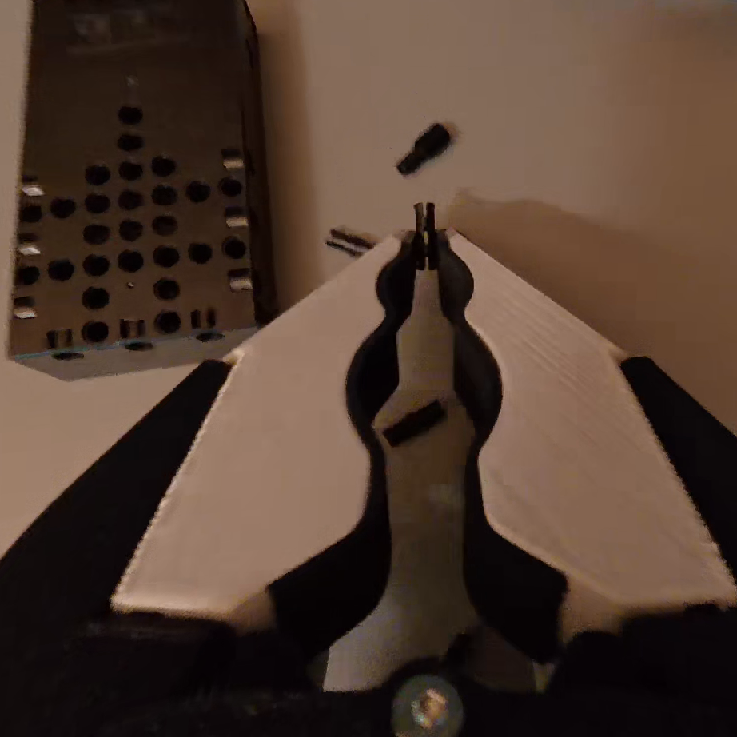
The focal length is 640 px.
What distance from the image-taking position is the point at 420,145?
0.175 m

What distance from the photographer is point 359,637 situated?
0.155 meters

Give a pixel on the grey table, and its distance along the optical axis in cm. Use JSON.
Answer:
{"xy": [620, 116], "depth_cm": 17.8}

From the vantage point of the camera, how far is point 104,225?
15.9 cm

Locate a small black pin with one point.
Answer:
(423, 224)

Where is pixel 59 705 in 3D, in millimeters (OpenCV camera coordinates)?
(-26, 28, 62)

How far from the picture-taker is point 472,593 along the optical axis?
0.267 ft

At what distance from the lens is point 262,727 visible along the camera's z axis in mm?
55

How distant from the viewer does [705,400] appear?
15.8 cm

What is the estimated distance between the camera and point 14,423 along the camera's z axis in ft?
0.575

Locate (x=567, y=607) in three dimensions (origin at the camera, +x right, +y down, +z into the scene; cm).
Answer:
(2.1, 2.4, 6.7)

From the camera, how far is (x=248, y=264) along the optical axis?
0.152 m
